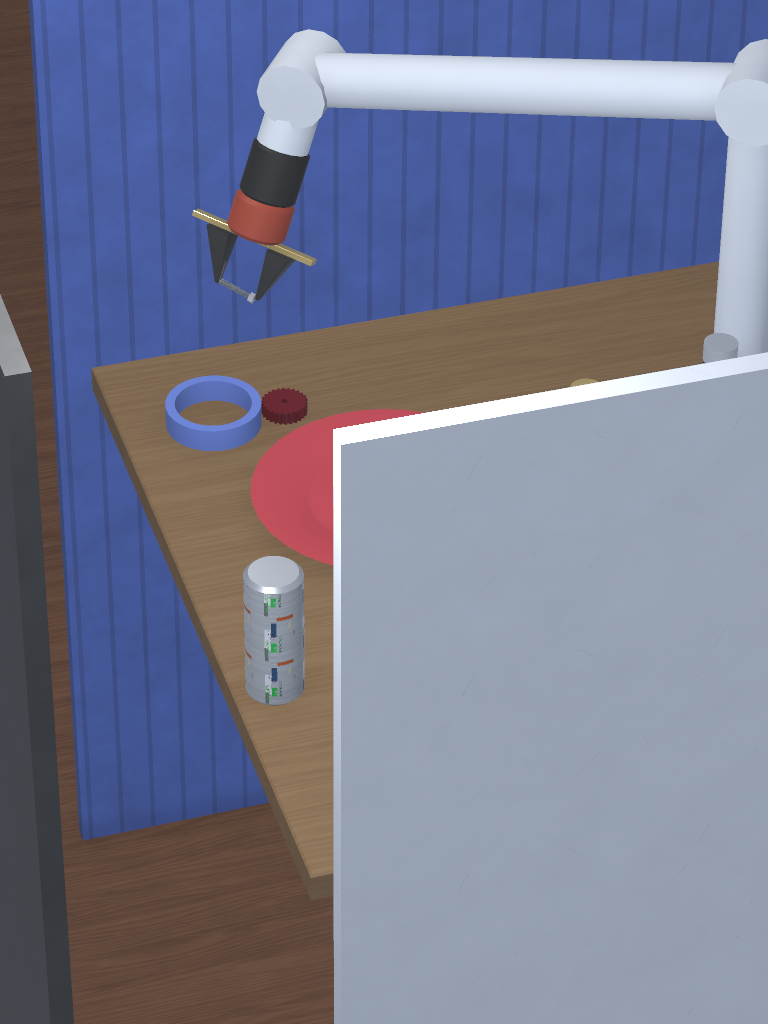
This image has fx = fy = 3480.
From the camera's point of view, which is nearer: the surface at (590, 589) or the gear at (284, 406)?
The surface at (590, 589)

Distance from camera to the can at (274, 630): does it exceed 1 m? (Y/N)
Y

What depth does the camera see the surface at (583, 803) at? A rough figure will do.
About 2.8 m

Please tell me the depth of the surface at (566, 69) as seen from the camera. A rough figure will do.
About 3.2 m

